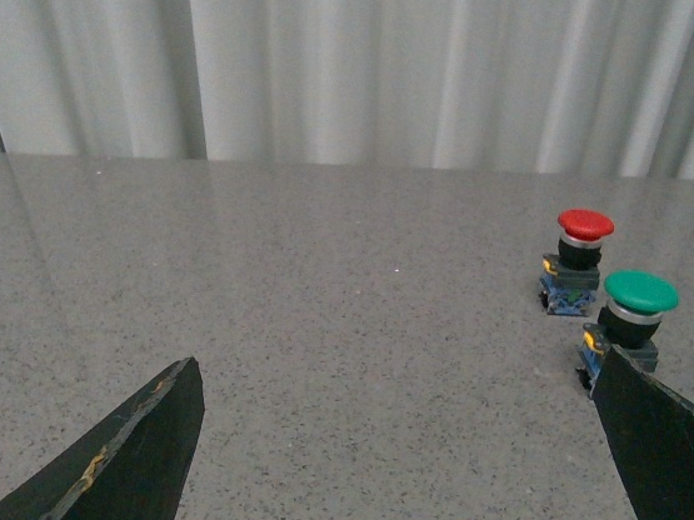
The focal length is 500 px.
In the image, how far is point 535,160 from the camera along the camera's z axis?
68.5cm

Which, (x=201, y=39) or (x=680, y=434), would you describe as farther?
(x=201, y=39)

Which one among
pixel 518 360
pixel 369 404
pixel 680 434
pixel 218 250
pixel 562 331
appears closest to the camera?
pixel 680 434

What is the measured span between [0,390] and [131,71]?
1.563ft

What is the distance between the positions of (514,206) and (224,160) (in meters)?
0.399

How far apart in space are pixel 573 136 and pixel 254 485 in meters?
0.611

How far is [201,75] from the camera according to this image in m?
0.641

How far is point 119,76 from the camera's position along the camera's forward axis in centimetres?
65.8

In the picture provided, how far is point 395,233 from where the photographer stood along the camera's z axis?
0.509 m

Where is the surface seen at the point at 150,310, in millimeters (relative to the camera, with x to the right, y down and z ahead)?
(-152, 39, 384)

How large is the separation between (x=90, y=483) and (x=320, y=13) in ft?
2.059

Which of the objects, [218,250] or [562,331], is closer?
[562,331]

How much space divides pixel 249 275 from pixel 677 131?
614mm

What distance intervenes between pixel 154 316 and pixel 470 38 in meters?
0.488

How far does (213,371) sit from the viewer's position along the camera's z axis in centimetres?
32.2

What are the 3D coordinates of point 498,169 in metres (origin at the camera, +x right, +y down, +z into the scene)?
(0.213, -0.127, 0.703)

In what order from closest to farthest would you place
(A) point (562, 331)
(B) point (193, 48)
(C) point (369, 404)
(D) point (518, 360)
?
(C) point (369, 404) → (D) point (518, 360) → (A) point (562, 331) → (B) point (193, 48)

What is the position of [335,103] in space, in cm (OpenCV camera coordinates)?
(-1.5, -20.4, 65.3)

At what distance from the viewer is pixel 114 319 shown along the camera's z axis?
0.373 meters

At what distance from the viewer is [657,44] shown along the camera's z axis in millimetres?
615

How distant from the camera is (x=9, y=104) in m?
0.682

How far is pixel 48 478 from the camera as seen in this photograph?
66mm

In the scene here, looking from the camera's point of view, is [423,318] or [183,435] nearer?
[183,435]
